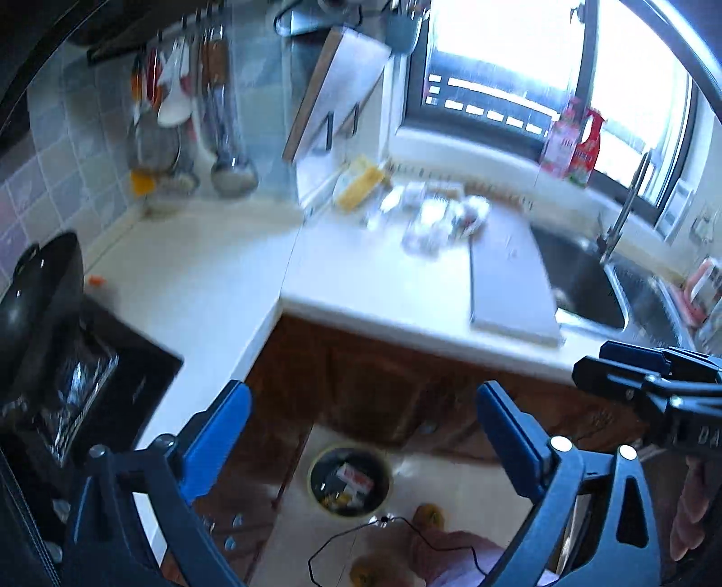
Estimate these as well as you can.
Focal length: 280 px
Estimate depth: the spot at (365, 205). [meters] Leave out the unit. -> 0.570
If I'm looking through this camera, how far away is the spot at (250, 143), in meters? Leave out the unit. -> 0.424
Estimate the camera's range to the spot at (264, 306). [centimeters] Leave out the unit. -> 38.5
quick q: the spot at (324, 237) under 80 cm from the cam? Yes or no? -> Yes
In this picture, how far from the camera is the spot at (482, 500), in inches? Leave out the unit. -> 30.8
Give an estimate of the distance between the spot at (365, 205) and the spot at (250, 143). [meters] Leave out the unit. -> 0.273
